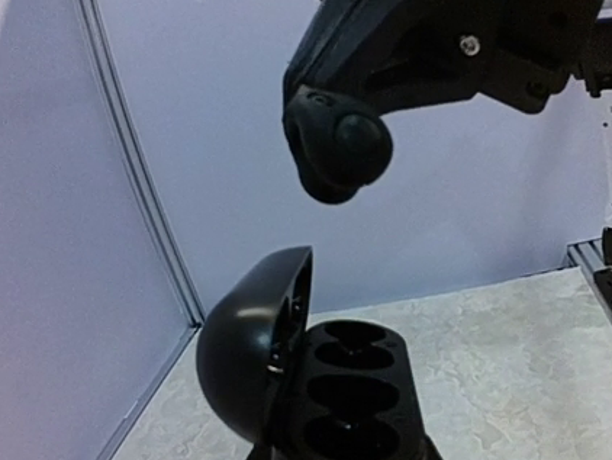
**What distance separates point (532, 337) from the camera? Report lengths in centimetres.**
61.5

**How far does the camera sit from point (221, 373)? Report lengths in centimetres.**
7.0

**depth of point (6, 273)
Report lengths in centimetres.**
57.5

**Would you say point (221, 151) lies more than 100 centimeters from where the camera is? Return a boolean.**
false

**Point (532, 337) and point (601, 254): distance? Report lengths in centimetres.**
24.6

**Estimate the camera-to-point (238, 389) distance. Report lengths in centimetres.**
6.9

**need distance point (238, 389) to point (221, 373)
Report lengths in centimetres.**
0.4

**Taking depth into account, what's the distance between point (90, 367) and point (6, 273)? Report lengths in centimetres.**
20.2

